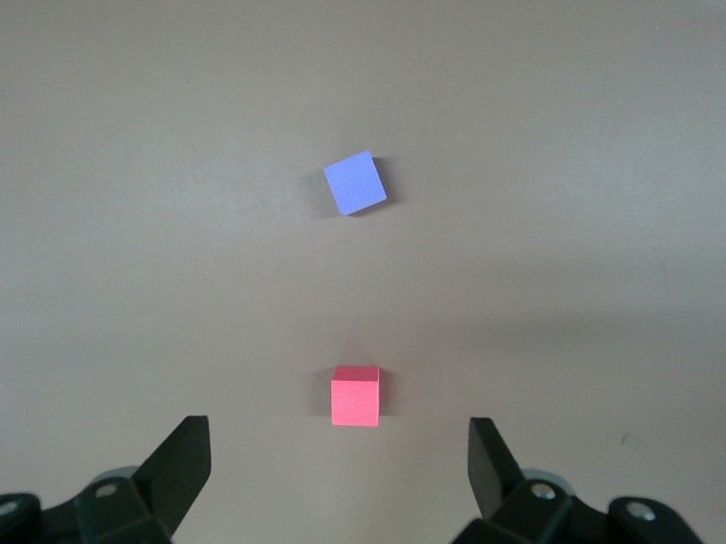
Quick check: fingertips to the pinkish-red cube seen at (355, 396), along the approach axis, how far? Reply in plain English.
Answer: 39.9 cm from the fingertips.
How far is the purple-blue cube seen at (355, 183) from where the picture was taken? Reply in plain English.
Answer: The purple-blue cube seen at (355, 183) sits about 53.6 cm away.
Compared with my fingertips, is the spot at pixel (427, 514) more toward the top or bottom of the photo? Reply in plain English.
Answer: The spot at pixel (427, 514) is nearer the bottom of the photo than the fingertips.
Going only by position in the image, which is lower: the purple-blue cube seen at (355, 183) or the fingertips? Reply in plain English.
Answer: The fingertips are lower in the image.
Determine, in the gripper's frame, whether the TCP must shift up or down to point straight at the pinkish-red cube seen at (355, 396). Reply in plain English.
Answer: In the tool frame, pointing straight at the pinkish-red cube seen at (355, 396) requires the gripper to move down.
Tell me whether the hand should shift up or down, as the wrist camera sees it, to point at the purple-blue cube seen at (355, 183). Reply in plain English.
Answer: Move up in the image.
